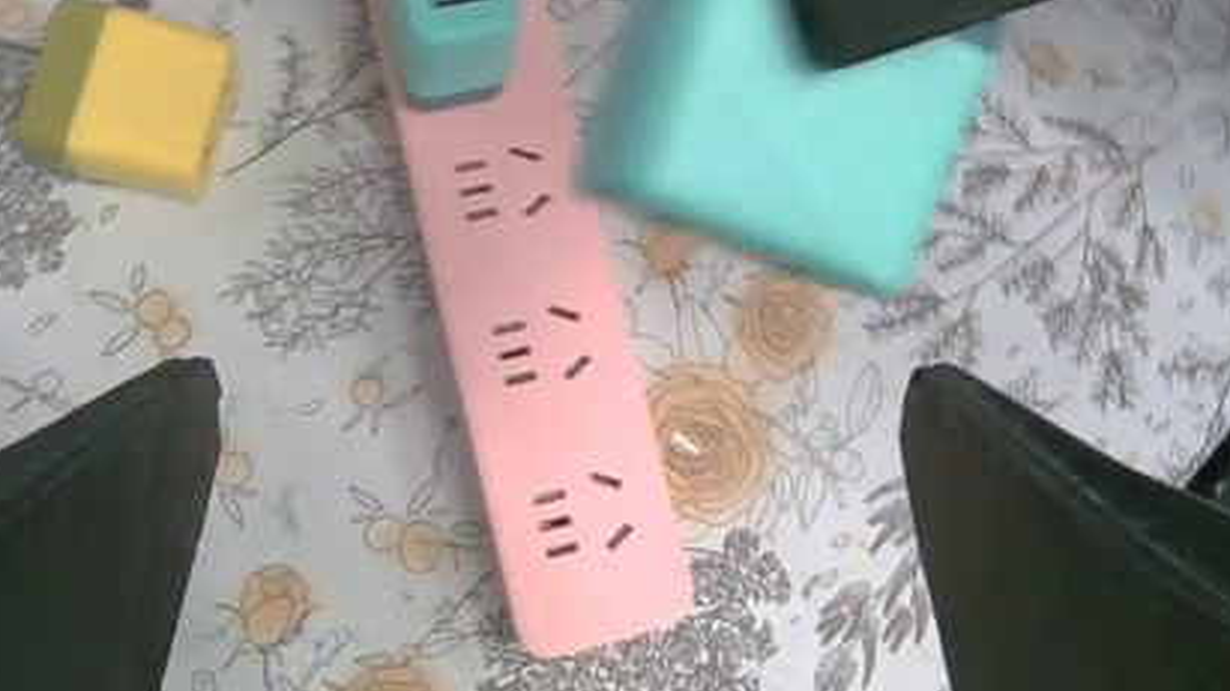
> If the centre marker had to be moved to sit on the yellow cube at (130, 106), should the marker go left or right?
left
> If the camera's near clipping plane were pushed steadily outward, which of the yellow cube at (130, 106) or the teal plug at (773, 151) would get clipped first?
the teal plug
> Reading the objects left to right like words in a sentence, does the teal plug come before or after the yellow cube at (130, 106)?
after
